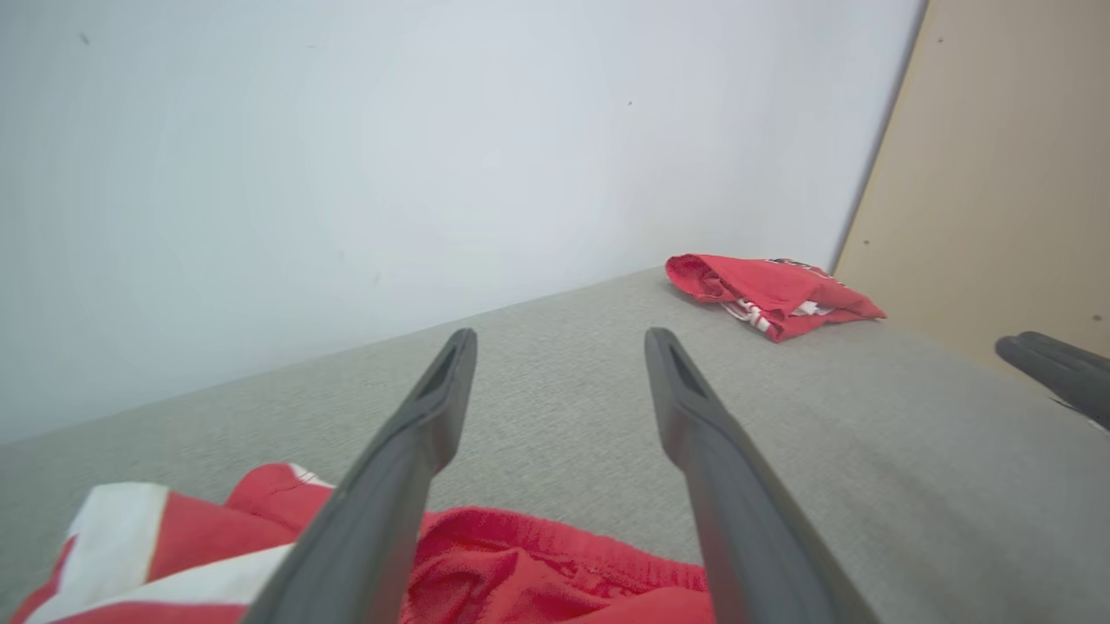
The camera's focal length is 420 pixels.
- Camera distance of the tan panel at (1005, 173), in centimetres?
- I'd estimate 82.8 centimetres.
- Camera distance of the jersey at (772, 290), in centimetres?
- I'd estimate 43.0 centimetres.
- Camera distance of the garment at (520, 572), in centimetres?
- I'd estimate 15.5 centimetres.
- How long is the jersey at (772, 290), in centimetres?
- Roughly 20.7 centimetres.
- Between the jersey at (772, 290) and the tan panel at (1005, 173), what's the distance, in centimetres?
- roughly 86.8 centimetres
